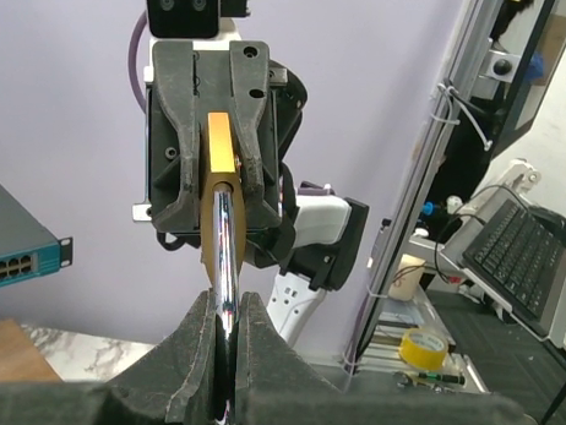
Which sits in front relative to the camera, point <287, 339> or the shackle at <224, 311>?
shackle at <224, 311>
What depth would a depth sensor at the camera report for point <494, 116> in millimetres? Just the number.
578
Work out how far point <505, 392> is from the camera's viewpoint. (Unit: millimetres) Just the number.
2249
